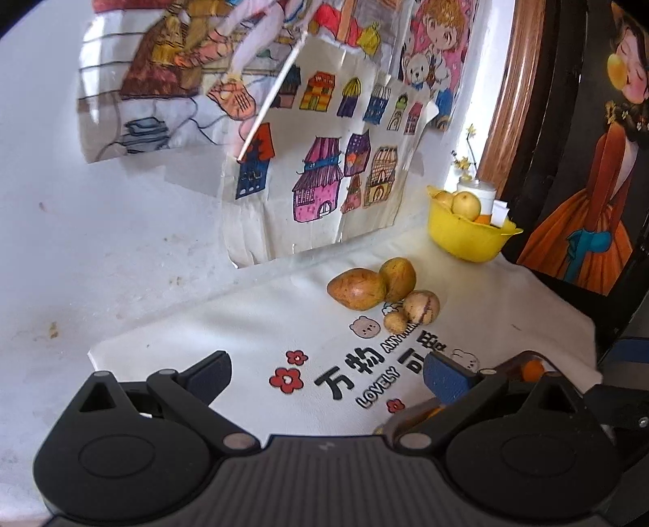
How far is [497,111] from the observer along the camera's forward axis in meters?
0.528

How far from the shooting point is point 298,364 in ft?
0.949

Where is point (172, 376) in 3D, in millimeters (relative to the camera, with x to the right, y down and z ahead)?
(-55, 34, 94)

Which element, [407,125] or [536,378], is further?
[407,125]

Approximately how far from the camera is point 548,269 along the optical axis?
2.834 ft

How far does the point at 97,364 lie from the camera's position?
0.705 ft

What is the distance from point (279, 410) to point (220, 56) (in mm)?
313

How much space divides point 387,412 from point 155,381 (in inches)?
8.95

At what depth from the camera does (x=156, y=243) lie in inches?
10.02

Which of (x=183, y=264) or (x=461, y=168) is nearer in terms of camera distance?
(x=183, y=264)

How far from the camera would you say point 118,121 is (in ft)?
0.541

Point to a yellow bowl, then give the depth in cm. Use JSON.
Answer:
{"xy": [466, 239], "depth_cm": 52.3}

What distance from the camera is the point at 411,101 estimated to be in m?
0.405

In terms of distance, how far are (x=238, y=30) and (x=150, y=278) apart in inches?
9.95

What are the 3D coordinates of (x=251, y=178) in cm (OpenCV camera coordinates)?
(-7.9, -10.7, 29.6)

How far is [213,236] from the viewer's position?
302 millimetres

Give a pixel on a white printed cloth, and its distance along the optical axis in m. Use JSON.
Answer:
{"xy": [259, 324], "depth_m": 0.321}

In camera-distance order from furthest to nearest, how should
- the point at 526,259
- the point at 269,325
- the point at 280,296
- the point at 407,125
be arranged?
the point at 526,259
the point at 407,125
the point at 280,296
the point at 269,325

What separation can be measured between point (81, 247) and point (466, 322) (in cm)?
47.5
